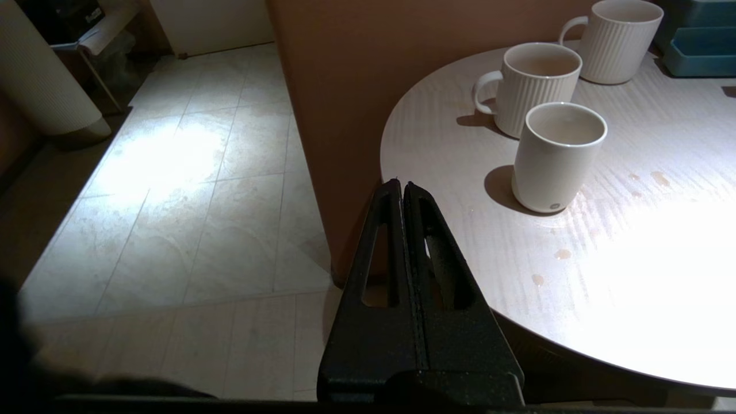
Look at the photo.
1. Does the plain cup at (566, 130) stretch wider than 0.2 m?
[A] No
[B] Yes
A
2. How far is the smooth white cup at (535, 78) from the plain cup at (566, 130)?
[A] 0.09 m
[B] 0.13 m
A
3. What is the maximum extent of the plain cup at (566, 130)?
[A] 0.12 m
[B] 0.06 m
A
